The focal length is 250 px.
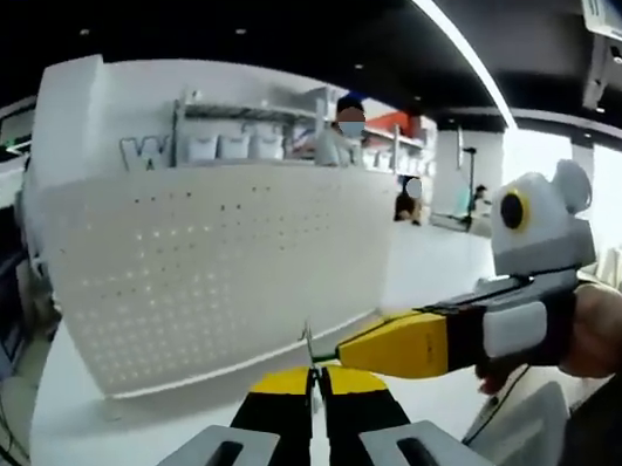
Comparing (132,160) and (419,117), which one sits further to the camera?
(419,117)

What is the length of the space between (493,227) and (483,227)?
3.256m

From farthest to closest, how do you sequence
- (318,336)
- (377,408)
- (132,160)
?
(132,160) → (318,336) → (377,408)

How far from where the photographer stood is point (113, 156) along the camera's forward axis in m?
1.877

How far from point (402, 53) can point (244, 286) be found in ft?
10.830

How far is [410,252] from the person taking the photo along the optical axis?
1183 mm

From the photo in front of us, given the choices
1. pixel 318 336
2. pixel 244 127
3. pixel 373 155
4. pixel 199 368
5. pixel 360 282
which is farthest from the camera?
pixel 373 155

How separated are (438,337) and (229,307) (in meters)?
0.369

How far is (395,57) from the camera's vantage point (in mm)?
2490

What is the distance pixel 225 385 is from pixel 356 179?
47.8 centimetres

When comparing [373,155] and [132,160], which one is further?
[373,155]

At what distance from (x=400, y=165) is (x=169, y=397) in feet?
13.833

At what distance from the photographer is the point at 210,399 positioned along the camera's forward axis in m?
0.329

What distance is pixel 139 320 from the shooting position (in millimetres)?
298

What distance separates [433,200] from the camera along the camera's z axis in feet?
15.854

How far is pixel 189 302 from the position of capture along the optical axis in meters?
0.345

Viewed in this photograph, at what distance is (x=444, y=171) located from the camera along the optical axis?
463.2 cm

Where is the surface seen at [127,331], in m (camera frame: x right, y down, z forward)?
(-0.286, 0.147, 0.285)

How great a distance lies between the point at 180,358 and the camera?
0.347m

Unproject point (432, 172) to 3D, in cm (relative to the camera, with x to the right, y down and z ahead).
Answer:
(251.5, -128.6, 464.2)

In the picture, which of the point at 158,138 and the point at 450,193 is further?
the point at 450,193

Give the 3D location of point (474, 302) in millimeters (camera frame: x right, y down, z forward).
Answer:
(88, 36, 109)

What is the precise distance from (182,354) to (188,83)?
2877mm
